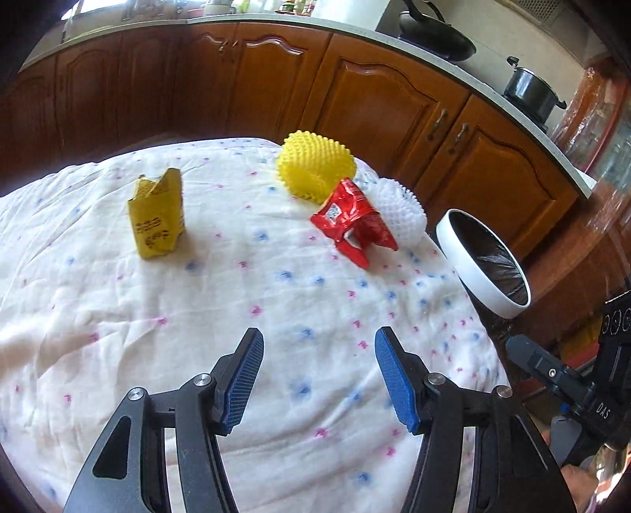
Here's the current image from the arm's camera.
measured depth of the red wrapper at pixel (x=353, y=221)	0.22 metres
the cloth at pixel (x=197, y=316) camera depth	0.17 metres
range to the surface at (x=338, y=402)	0.16 metres
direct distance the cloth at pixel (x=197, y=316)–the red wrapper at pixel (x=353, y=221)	0.15 metres
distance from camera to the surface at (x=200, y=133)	1.04 metres
